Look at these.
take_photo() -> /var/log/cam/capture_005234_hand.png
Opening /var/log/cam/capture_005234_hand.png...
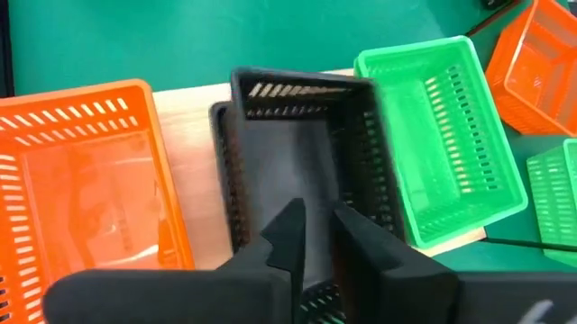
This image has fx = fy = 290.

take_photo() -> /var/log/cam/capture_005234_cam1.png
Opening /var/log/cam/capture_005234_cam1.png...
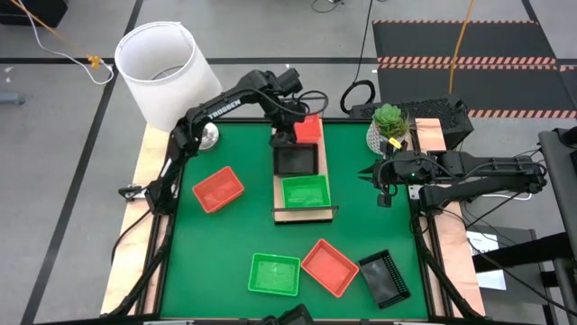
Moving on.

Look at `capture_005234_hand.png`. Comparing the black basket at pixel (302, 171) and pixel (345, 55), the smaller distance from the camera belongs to the black basket at pixel (302, 171).
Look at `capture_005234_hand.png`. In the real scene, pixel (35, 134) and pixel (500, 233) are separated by 463 mm, point to point.
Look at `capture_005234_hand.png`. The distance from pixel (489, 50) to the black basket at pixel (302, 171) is 338 mm.
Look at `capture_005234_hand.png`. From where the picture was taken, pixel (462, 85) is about 253 mm away.
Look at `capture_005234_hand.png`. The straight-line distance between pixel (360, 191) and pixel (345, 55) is 184 mm.
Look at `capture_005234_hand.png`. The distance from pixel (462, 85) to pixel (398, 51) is 68 mm.
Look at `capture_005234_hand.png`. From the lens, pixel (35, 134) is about 194 mm away.
